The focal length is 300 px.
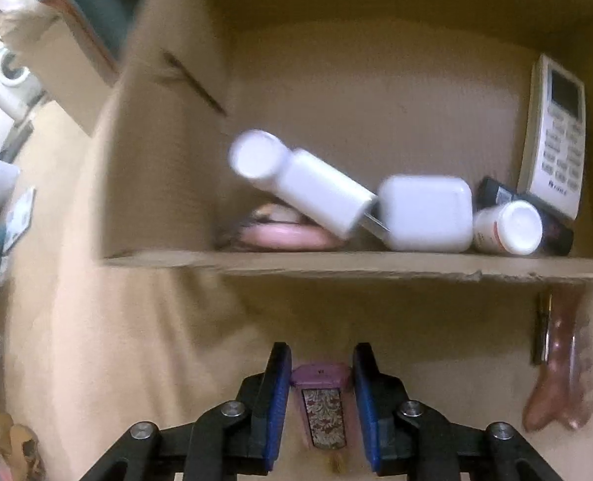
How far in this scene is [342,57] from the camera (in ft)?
0.561

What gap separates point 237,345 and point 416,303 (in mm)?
93

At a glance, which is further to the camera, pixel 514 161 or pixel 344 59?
pixel 344 59

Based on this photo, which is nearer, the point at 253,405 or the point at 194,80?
the point at 253,405

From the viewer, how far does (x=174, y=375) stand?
0.144 m

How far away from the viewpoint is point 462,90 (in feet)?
0.513

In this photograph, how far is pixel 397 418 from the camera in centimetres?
6.9

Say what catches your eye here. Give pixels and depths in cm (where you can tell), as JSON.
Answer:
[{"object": "cardboard box", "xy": [374, 264]}, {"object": "purple lighter", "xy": [322, 402], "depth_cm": 10.1}]

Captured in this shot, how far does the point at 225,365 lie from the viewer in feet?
0.469

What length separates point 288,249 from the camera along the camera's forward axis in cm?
13.8

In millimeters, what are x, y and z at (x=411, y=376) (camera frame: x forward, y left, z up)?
(127, -54, -64)

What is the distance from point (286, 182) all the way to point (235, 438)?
10.0 cm

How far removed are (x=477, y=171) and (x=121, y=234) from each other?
179mm

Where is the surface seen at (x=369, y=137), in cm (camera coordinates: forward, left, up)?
(16.5, -4.1, 6.0)

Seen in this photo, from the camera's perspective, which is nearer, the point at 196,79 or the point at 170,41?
the point at 170,41

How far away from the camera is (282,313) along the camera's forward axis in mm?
150

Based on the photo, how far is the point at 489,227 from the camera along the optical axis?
11.1 centimetres

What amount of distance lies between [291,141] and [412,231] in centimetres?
8.8
